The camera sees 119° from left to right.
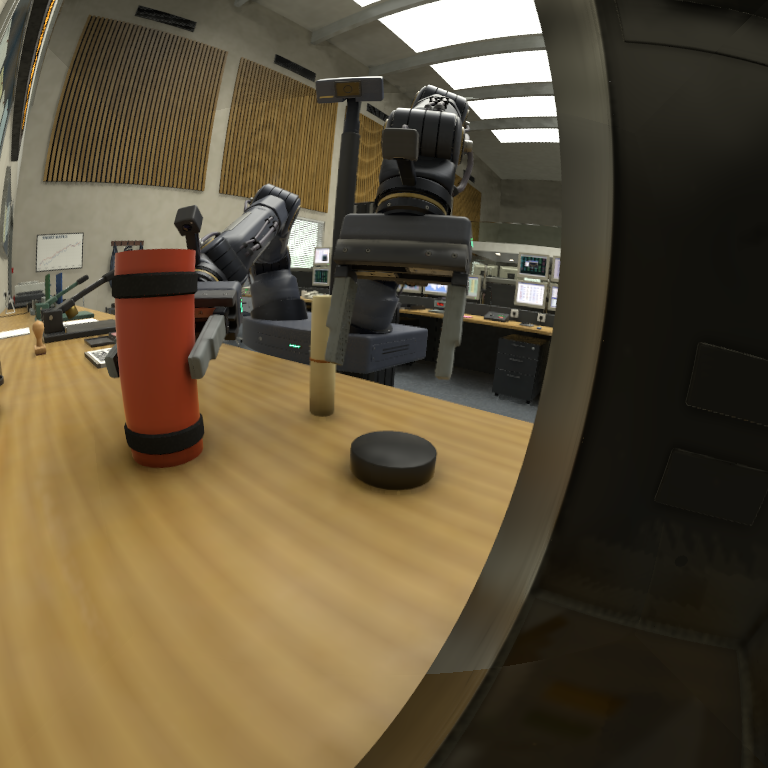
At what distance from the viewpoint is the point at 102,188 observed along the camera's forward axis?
4.759 meters

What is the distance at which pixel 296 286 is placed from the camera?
99.3 cm

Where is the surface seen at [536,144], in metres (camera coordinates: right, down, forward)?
(7.177, -11.271, 13.914)

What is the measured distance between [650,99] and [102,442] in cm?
45.8

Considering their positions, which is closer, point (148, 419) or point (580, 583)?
point (580, 583)

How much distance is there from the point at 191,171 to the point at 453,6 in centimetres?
756.7

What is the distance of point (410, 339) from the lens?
0.893 m

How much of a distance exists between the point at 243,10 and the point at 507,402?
10537mm

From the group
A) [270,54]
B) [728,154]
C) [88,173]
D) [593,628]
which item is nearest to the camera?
[728,154]

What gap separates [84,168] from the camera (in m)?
4.282

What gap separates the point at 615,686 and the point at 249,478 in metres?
0.268

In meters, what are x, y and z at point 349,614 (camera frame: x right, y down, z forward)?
(-0.016, 0.110, 0.153)

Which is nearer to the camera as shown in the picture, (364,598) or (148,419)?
(364,598)

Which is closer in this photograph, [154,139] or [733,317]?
[733,317]

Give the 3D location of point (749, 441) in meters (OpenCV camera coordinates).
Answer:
(0.151, 0.024, 0.099)

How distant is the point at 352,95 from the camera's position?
766mm

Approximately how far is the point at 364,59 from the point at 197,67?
235.69 inches

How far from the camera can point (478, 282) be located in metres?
4.217

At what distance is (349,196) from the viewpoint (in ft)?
2.928

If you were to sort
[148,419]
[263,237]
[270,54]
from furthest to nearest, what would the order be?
[270,54] → [263,237] → [148,419]

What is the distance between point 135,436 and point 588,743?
33.7 centimetres

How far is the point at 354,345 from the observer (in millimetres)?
767

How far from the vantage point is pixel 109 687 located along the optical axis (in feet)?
0.274
